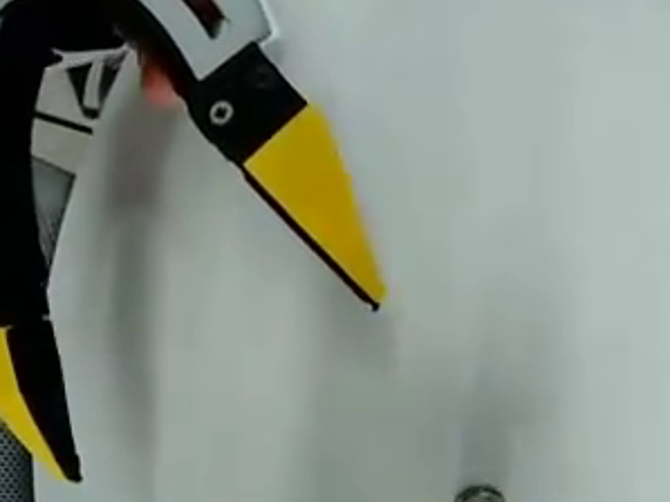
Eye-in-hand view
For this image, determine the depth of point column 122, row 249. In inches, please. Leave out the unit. 7.7
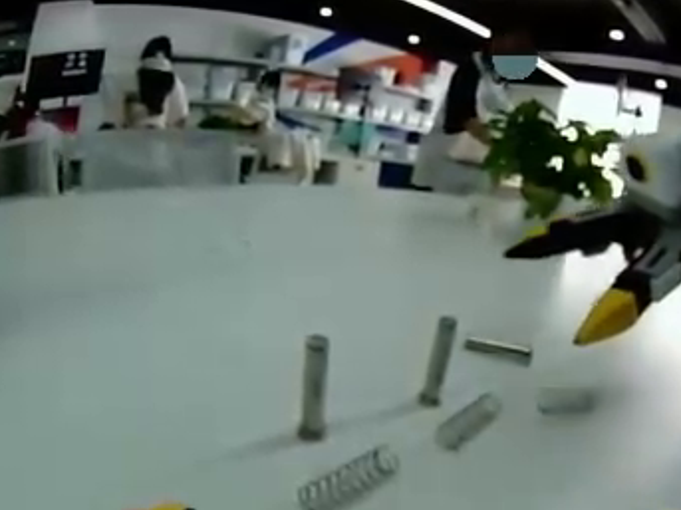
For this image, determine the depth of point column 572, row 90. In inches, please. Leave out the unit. 184.5
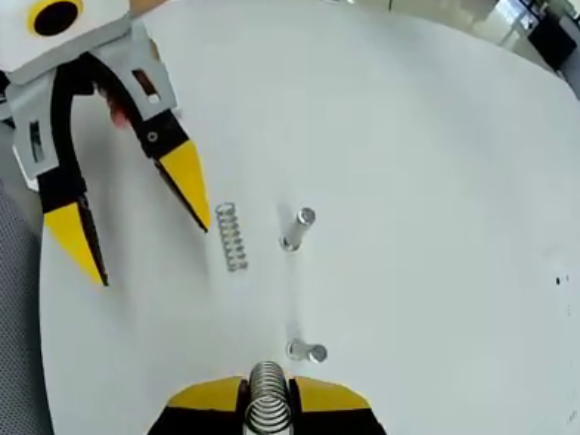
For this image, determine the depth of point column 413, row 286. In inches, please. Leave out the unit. 10.1
